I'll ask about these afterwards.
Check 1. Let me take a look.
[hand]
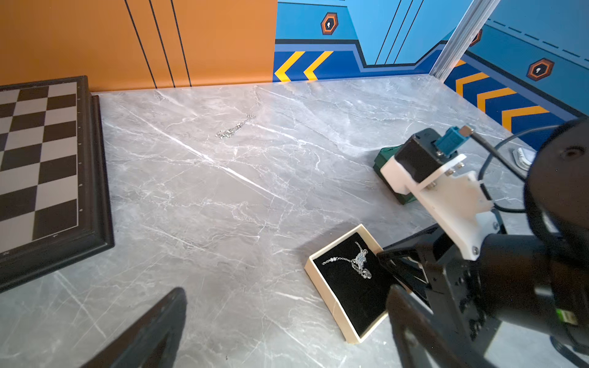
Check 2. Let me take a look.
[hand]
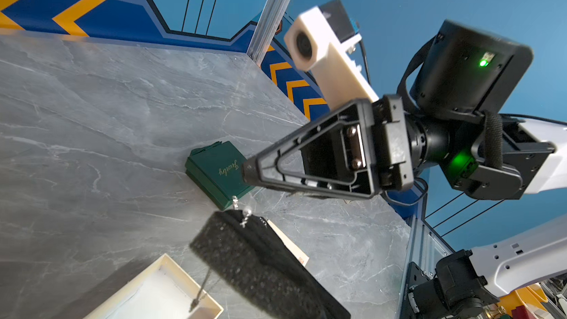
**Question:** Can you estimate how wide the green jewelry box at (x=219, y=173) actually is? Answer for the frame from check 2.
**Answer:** I'd put it at 3.8 in.

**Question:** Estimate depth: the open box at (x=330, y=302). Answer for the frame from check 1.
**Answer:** I'd say 8.7 in.

